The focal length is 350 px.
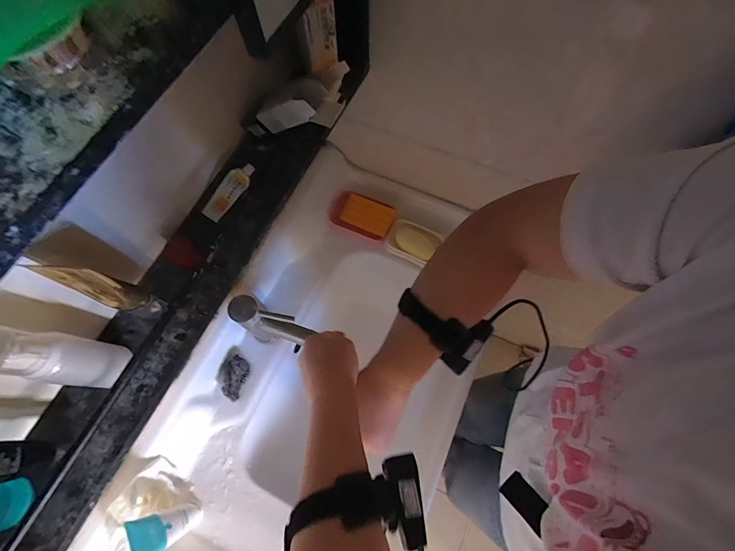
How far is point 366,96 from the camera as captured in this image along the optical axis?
617mm

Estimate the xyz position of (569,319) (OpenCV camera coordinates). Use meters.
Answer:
(0.411, 0.089, 0.719)

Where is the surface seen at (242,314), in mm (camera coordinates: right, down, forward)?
(-196, 60, 551)

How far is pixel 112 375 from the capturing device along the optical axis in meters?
0.37

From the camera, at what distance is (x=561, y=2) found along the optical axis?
0.41 meters

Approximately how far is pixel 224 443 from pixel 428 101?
692mm

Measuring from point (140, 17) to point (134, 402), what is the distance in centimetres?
35.4

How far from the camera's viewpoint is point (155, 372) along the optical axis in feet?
1.27

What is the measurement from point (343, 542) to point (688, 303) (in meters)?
0.29

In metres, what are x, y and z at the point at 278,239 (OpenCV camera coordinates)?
(-0.188, -0.076, 0.747)

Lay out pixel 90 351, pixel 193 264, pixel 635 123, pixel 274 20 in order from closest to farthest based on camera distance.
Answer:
pixel 90 351 < pixel 193 264 < pixel 635 123 < pixel 274 20

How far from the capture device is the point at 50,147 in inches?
8.14

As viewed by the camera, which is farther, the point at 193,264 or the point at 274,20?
the point at 274,20

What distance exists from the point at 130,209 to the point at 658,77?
0.64 meters

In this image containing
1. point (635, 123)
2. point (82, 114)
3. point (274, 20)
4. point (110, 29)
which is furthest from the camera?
point (274, 20)

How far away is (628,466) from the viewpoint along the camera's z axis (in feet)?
0.77

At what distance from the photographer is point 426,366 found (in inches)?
16.16

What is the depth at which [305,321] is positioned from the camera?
29.16 inches

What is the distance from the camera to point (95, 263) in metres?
0.35

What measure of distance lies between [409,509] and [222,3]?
41.8 cm

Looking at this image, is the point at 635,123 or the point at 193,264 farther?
the point at 635,123

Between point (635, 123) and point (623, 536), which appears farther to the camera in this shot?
point (635, 123)

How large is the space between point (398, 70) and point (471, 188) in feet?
0.88
